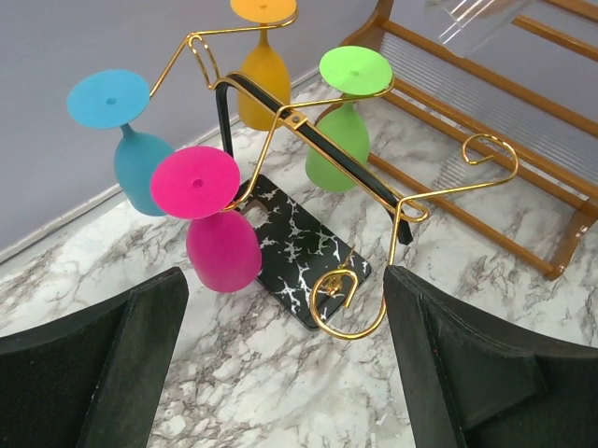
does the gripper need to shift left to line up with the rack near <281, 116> Yep
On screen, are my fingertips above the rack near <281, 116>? Nope
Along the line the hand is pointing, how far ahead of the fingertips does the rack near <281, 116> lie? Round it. 0.23 meters
